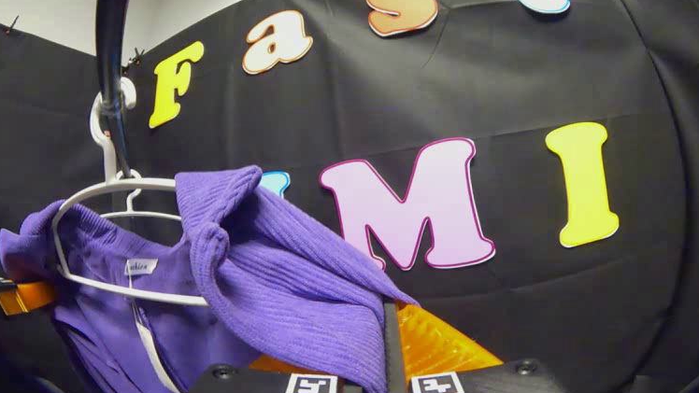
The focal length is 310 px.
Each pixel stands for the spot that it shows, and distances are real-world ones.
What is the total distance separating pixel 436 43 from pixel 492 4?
0.209 metres

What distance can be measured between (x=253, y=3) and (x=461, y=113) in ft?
2.683

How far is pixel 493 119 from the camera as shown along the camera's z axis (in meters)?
0.541

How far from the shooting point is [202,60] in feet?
2.640

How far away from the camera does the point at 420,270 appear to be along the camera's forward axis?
1.897ft

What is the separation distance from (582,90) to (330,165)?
61.2 centimetres

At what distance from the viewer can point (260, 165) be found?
73.0 cm

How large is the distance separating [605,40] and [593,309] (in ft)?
2.369

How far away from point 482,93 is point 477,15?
24.9 centimetres

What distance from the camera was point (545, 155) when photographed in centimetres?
49.8

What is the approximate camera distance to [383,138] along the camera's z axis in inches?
24.55

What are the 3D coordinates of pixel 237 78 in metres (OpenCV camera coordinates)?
(-0.334, -0.376, 0.763)

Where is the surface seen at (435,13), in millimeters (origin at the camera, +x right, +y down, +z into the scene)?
(209, -507, 582)

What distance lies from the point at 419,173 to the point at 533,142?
250mm

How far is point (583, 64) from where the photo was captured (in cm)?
45.6

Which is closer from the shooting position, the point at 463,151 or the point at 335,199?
the point at 463,151

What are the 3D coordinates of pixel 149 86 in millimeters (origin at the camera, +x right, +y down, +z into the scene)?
(-789, -443, 885)

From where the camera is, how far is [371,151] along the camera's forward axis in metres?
0.632

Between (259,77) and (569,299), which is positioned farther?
(259,77)

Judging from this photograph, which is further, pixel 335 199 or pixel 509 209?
pixel 335 199

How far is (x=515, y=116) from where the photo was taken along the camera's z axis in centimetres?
52.3
